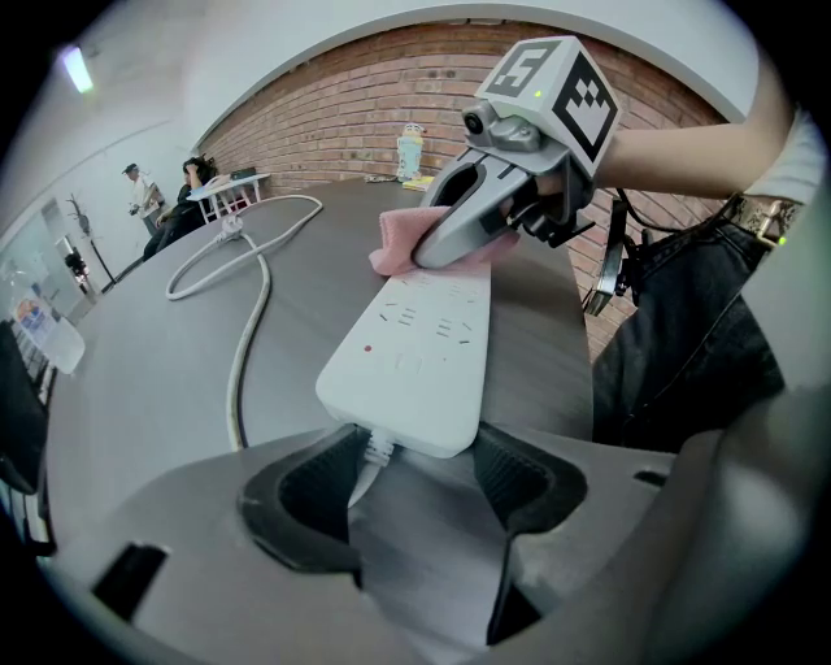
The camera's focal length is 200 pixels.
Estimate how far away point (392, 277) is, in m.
0.160
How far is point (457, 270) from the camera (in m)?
0.179
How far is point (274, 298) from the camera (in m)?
0.172
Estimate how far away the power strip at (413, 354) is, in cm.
11.8
